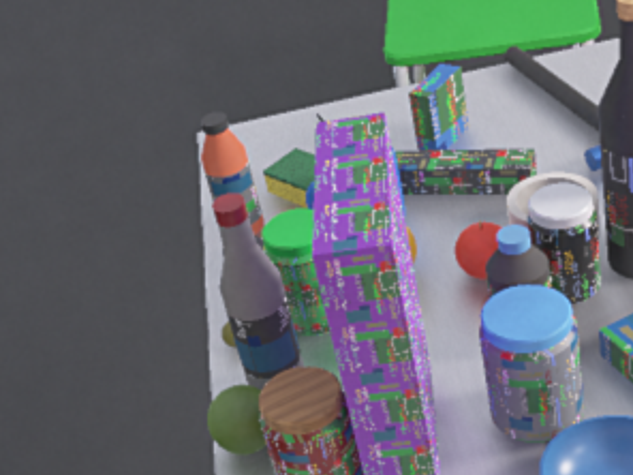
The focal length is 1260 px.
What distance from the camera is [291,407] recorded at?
3.451ft

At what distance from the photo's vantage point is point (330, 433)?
41.24 inches

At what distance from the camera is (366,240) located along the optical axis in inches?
36.91

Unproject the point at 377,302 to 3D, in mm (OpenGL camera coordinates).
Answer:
(46, -50, -960)

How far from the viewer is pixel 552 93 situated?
1605mm

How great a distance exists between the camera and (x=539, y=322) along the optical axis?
109.7cm

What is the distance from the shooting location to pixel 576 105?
156.1cm

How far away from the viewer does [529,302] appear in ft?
3.673

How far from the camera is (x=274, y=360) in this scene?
1.216 m

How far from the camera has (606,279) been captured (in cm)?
131.9
